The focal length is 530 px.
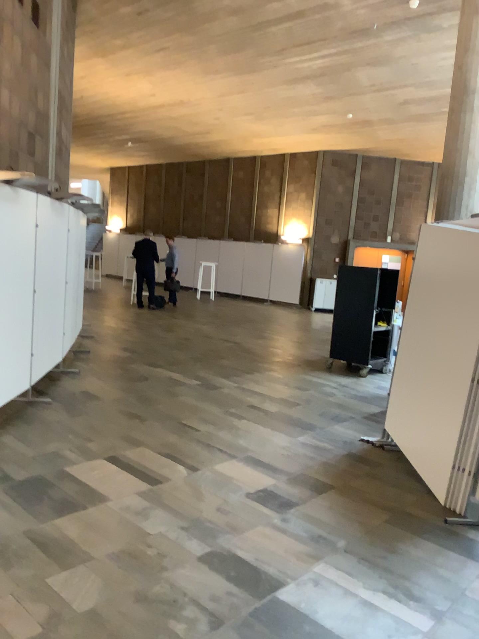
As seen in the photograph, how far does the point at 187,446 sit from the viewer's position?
4.16m

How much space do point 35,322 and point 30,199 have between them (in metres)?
1.13

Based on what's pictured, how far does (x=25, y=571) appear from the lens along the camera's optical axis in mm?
2447

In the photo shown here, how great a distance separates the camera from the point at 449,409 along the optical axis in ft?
11.4

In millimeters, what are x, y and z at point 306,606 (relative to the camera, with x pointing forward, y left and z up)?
(2396, -300, -1308)

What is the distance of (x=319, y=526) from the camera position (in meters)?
3.08

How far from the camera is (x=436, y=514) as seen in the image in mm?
3367

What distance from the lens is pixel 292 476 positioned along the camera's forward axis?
376 centimetres

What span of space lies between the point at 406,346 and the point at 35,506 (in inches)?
115

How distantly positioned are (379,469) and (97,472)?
2.08 meters

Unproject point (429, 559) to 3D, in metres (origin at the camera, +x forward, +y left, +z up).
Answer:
(2.83, -1.01, -1.29)

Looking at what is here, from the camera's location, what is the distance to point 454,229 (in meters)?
3.79

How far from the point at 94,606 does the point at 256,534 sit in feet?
3.23

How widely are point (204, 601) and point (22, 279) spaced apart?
3.21 m

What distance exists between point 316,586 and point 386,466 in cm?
174

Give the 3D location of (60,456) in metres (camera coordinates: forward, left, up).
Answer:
(3.75, 1.28, -0.99)

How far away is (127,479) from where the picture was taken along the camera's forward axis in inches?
137

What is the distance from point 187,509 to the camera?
3162mm
